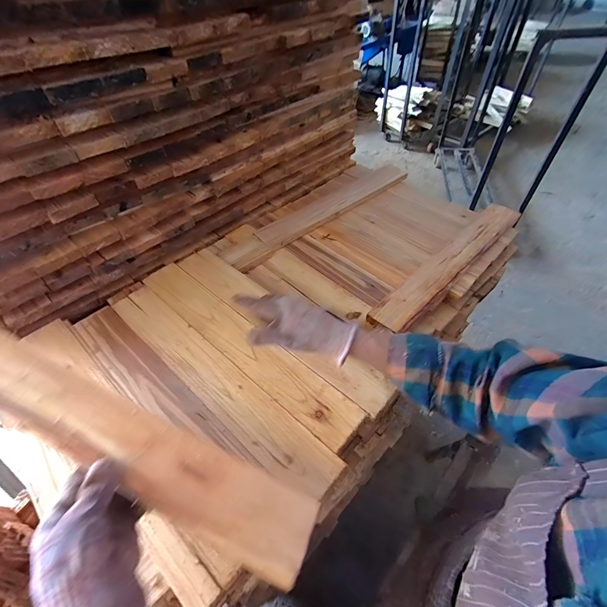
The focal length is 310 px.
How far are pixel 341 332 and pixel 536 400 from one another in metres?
0.207

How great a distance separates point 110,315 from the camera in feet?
1.814

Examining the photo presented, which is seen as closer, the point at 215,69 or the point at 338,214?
the point at 215,69

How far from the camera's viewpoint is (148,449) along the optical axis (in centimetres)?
32.5

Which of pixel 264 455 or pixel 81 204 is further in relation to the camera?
pixel 81 204

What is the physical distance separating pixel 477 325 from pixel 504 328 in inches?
6.56

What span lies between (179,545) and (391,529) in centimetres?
121.3

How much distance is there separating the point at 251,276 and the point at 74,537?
1.619ft

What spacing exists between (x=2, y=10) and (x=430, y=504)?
1.544 meters

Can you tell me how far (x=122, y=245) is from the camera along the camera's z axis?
1.993 feet

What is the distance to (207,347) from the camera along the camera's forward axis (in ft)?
1.677

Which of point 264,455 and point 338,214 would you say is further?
point 338,214

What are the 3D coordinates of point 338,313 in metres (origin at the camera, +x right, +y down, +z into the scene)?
(0.070, 0.019, 0.613)

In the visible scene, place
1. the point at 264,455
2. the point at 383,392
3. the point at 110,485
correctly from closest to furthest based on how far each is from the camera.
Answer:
the point at 110,485 → the point at 264,455 → the point at 383,392

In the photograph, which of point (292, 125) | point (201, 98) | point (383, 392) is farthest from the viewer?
point (292, 125)

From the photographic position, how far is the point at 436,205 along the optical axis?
33.30 inches

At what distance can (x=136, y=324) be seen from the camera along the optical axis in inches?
21.24

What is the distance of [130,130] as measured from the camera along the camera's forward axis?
514 mm

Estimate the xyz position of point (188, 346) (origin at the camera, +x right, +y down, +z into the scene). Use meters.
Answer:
(-0.187, 0.071, 0.509)

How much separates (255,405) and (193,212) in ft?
1.499

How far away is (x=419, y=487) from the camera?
178.7 centimetres

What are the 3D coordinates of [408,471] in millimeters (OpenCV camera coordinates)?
(607, 971, 1798)

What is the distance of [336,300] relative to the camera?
2.068 ft
